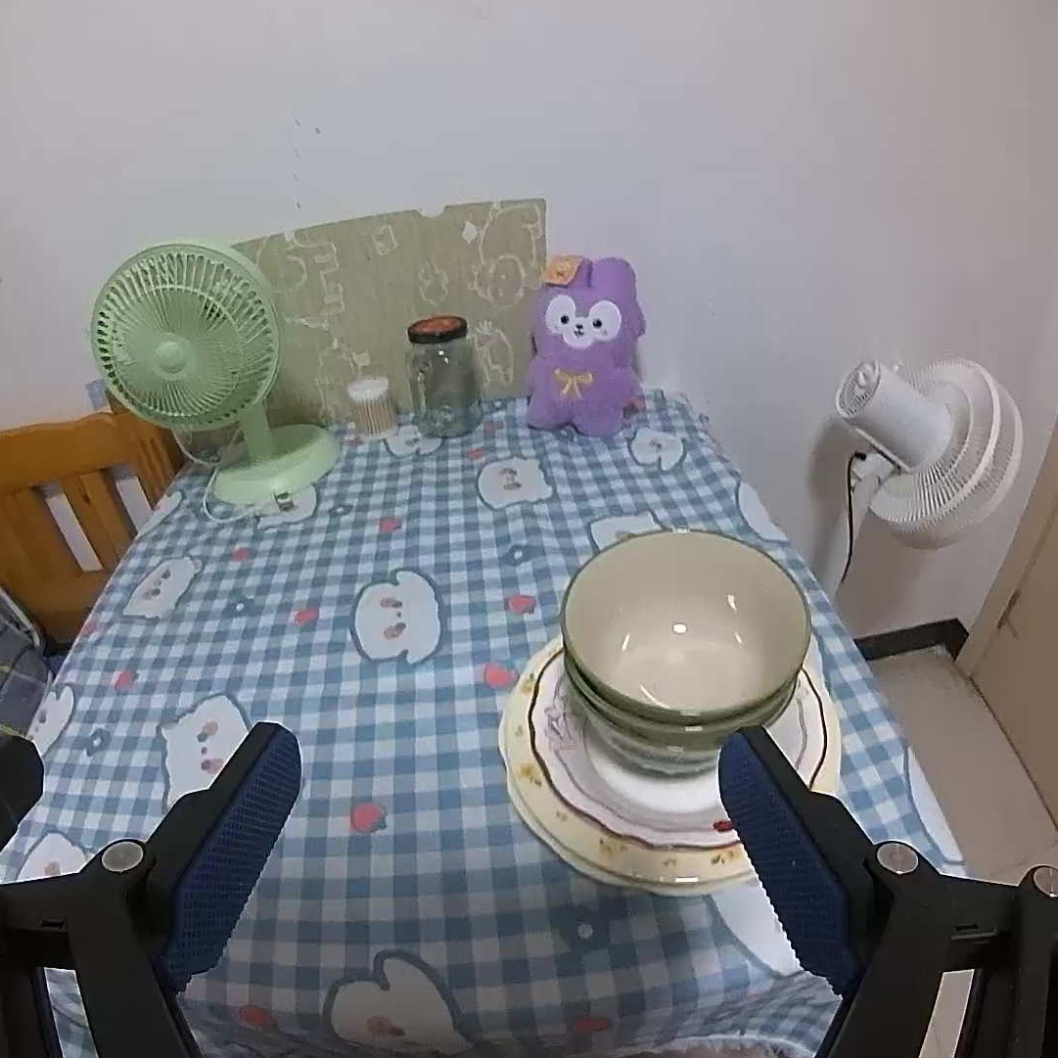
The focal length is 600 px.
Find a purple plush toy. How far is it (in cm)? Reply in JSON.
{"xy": [586, 319], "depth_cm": 66.4}
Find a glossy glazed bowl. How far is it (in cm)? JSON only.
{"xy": [684, 628], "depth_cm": 32.6}
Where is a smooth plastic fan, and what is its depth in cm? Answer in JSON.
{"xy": [183, 332], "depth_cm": 48.8}
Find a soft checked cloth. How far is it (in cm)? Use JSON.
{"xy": [412, 928], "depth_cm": 29.6}
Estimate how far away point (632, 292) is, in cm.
66.7
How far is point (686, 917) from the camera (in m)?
0.286
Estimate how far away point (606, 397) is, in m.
0.690
